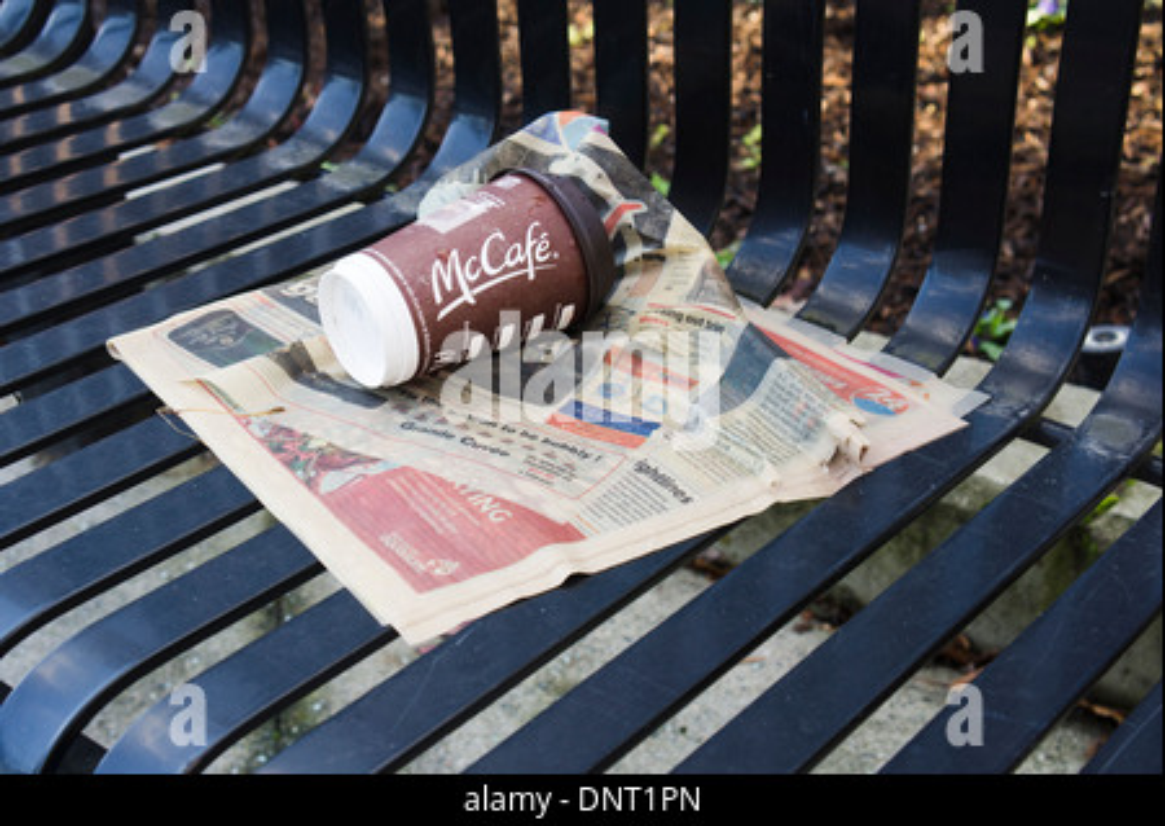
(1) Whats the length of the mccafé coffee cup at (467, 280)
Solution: I'd guess 13 centimeters.
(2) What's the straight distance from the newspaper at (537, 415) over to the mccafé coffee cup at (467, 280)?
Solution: They're about 7 centimeters apart.
